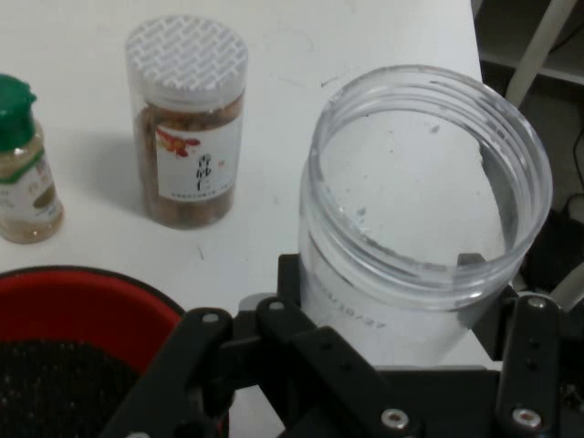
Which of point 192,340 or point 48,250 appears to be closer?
point 192,340

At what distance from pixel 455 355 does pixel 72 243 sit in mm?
244

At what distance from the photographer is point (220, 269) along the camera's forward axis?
34.8 cm

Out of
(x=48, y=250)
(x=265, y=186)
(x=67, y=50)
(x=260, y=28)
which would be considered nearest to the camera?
(x=48, y=250)

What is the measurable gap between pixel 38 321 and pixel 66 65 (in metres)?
0.252

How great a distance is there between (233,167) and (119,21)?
0.240 metres

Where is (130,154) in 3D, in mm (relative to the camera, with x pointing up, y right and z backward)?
(46, -116, -397)

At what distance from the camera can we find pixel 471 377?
4.67 inches

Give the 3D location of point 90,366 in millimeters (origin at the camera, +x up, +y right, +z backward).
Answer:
(-74, -101, -280)

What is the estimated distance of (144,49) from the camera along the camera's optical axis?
0.941ft

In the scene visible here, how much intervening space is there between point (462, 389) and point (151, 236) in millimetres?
274

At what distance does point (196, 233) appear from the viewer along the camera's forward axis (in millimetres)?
363

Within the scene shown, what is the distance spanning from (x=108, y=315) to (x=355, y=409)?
0.678 feet

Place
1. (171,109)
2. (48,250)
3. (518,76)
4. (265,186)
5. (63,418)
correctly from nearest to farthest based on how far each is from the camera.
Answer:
(63,418)
(171,109)
(48,250)
(265,186)
(518,76)

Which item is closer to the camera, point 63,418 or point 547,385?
point 547,385

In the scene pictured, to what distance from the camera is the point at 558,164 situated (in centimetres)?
127.1

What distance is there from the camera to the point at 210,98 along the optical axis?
28.2 centimetres

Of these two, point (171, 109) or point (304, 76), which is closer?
point (171, 109)

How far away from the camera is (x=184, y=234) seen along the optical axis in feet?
1.185

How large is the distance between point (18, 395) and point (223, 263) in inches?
5.31

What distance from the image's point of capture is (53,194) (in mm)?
330

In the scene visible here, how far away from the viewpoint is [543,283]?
1.050 metres

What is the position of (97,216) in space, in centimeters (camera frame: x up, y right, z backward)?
(0.1, -12.7, -35.9)
